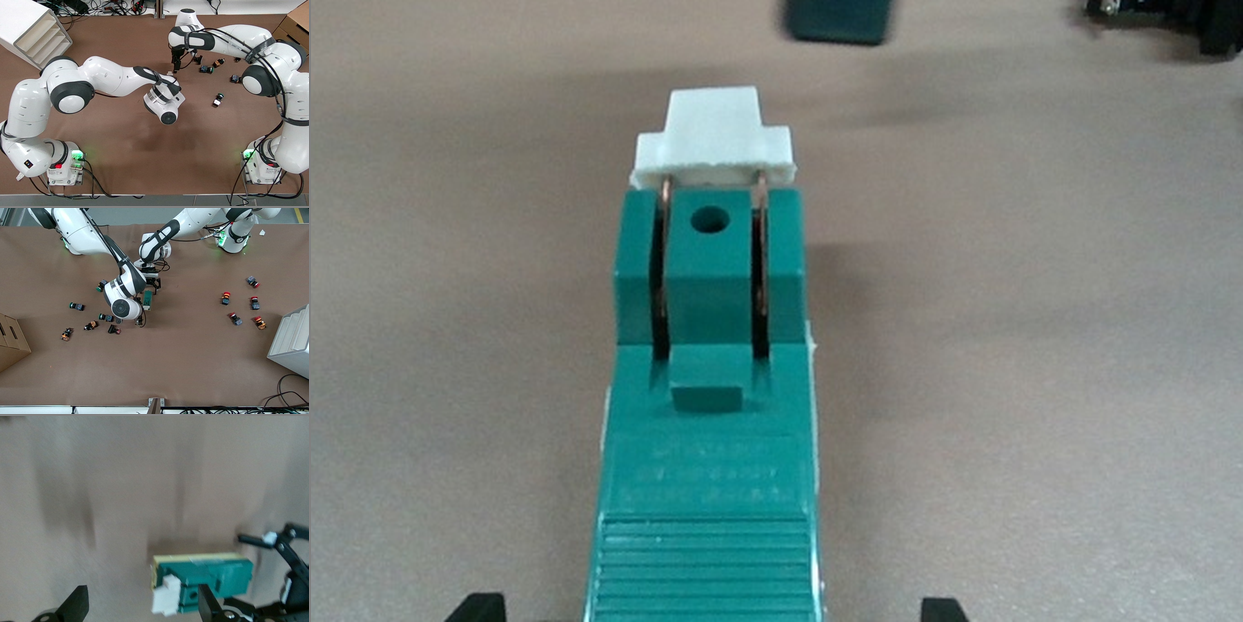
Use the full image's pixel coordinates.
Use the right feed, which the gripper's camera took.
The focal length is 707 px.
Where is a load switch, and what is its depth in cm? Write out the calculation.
Position in the image: (702, 475)
Edges: (606, 407), (815, 400)
Span in pixels = sqrt((815 - 606)**2 + (407 - 400)**2) = 209 px
Physical span ~ 4.4 cm
Distance from the camera = focal length * physical span / span in pixels = 707 * 4.4 / 209 = 14.9 cm
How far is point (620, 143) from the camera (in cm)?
24.8
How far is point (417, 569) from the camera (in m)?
0.161
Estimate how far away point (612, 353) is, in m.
0.196
